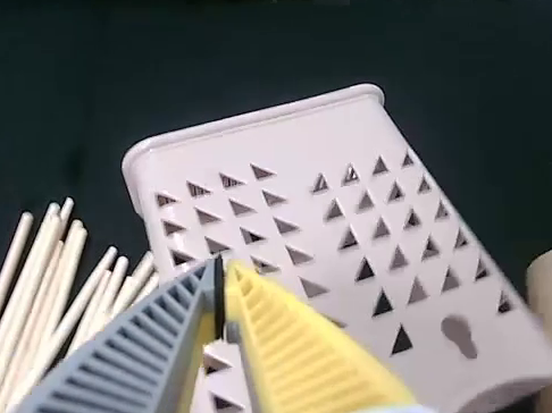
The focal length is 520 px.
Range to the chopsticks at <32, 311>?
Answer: Somewhere near 27.0 cm.
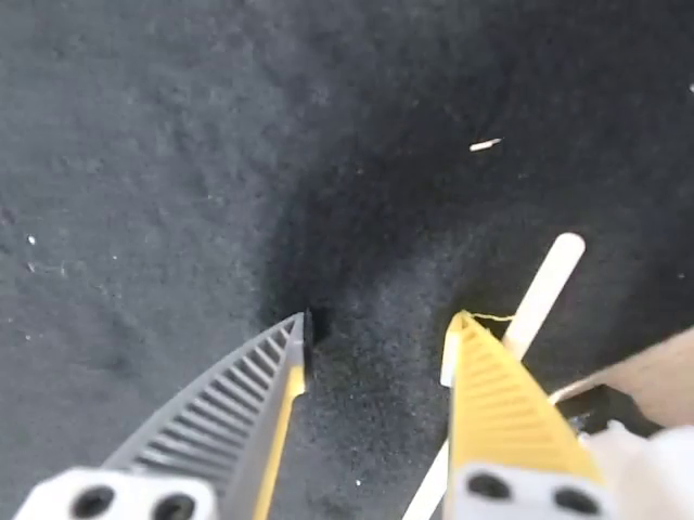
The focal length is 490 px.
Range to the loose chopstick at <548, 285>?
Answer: Somewhere near 11.6 cm.
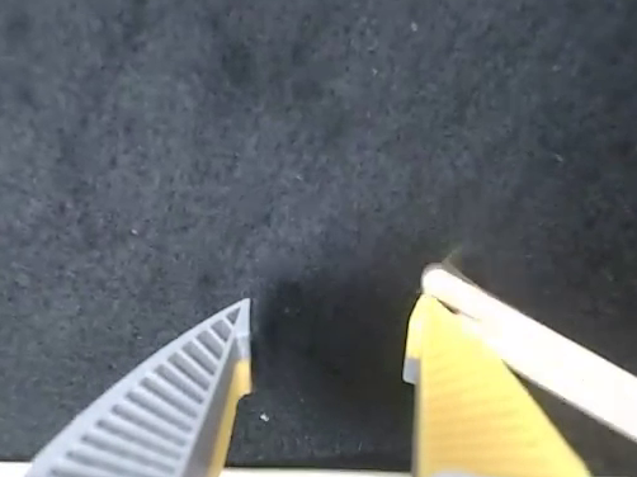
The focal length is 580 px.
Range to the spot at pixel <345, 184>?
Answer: Somewhere near 12.1 cm.
